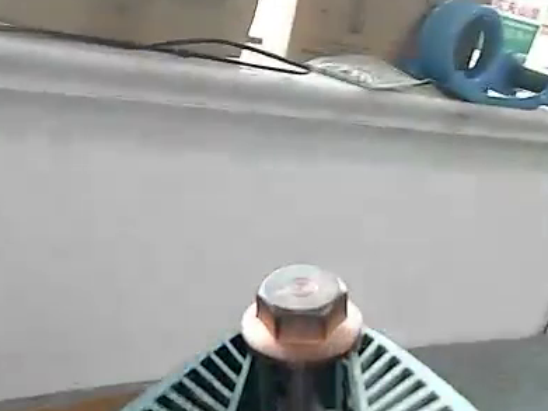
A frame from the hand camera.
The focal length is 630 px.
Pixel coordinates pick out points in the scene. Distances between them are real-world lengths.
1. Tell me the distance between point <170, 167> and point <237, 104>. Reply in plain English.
The actual distance between point <170, 167> and point <237, 104> is close to 6.9 cm.
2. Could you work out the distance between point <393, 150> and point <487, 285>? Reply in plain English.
The distance of point <393, 150> from point <487, 285> is about 20.7 cm.
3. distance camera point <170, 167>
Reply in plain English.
Point <170, 167> has a depth from the camera of 45.6 cm.
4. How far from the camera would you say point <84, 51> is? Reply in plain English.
Measured from the camera, point <84, 51> is 38.7 cm away.
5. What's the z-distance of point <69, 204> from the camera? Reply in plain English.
The estimated depth of point <69, 204> from the camera is 43.8 cm.
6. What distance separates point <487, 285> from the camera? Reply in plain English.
The distance from the camera to point <487, 285> comes out to 63.7 cm.
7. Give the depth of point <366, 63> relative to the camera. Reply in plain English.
In this image, the depth of point <366, 63> is roughly 49.3 cm.
